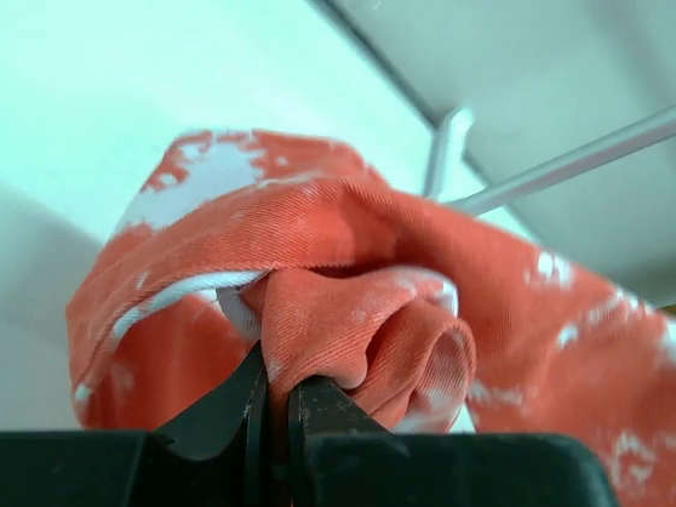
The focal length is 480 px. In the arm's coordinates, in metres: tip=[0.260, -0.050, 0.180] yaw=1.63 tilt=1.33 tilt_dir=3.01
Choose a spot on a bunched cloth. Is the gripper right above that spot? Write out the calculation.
Bunched cloth: at (371, 334)
Where the gripper would land: (282, 349)
Offset right in the image ≈ 0.001 m
Offset up in the image ≈ -0.004 m
Image right, in the arm's axes = (cos(yaw), sin(yaw)) = (cos(1.63), sin(1.63)) = (-0.059, 0.998)
Image up, in the arm's axes = (-sin(yaw), cos(yaw)) = (-0.998, -0.059)
Move = offset right · image right + offset up · image up = 0.001 · (-0.059, 0.998) + (-0.004) · (-0.998, -0.059) = (0.004, 0.001) m
Target = tip + move = (0.260, -0.050) + (0.004, 0.001) = (0.264, -0.049) m
Length of the move = √(0.004² + 0.001²) = 0.004 m
Lined up (within 0.02 m)? 0.004 < 0.02, so yes
